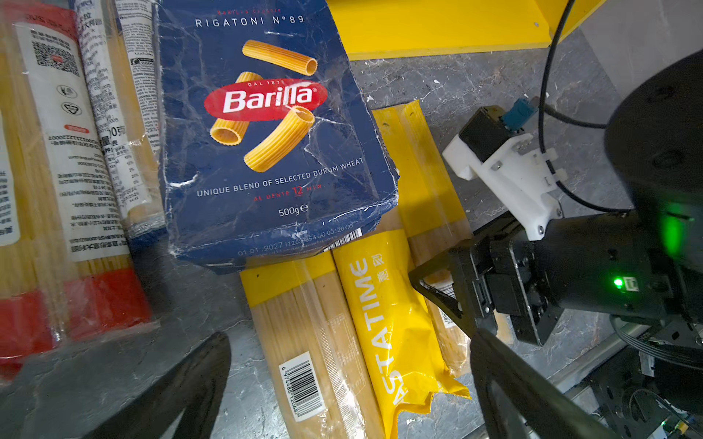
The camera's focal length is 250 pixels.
shallower of the PASTATIME bag located at (380, 323) and the spot at pixel (540, 41) = PASTATIME bag located at (380, 323)
nearer item, the rigatoni box located at (267, 125) vs the spot at pixel (158, 406) = spot at pixel (158, 406)
depth of the spot at pixel (335, 124) (mm) = 185
camera range to the spot at pixel (200, 277) (mm) = 215
